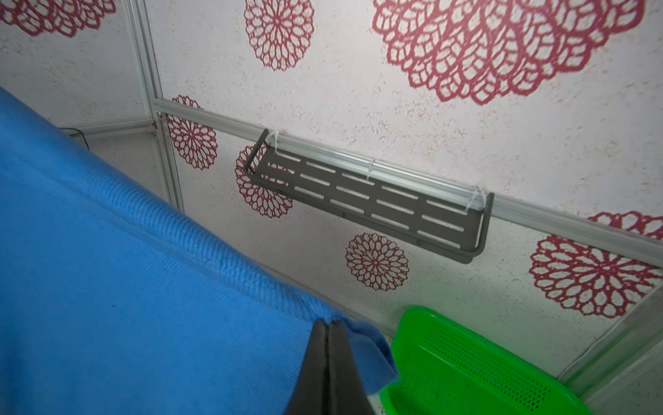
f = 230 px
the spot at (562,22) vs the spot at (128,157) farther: the spot at (128,157)
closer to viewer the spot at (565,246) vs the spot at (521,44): the spot at (521,44)
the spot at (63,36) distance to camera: 50 cm
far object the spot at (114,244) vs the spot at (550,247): the spot at (550,247)
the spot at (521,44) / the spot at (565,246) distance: 34 cm
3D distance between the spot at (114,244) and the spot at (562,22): 55 cm
